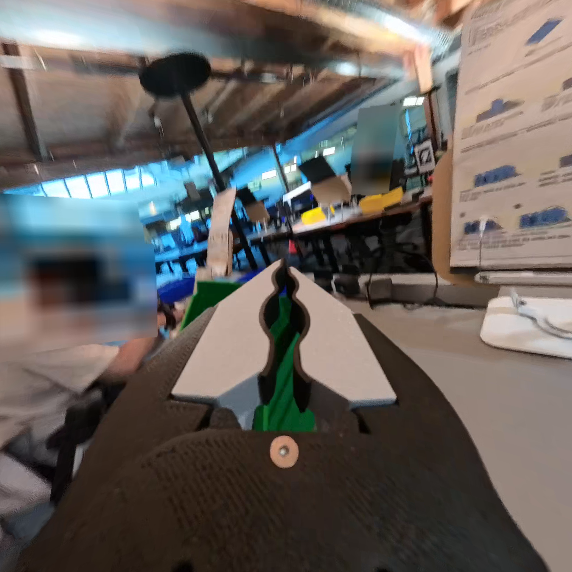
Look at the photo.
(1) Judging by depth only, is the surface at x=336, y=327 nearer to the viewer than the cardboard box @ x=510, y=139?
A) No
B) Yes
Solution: B
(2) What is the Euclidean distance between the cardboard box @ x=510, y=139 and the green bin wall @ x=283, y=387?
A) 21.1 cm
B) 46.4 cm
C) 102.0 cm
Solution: B
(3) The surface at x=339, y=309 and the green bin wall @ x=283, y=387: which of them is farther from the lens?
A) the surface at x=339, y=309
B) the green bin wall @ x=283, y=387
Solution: B
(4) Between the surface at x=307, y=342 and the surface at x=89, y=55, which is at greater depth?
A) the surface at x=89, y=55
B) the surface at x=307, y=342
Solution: A
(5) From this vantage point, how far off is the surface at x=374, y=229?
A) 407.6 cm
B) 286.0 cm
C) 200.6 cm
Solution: C
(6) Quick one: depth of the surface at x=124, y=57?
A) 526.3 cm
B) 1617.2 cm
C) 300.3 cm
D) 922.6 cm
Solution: C
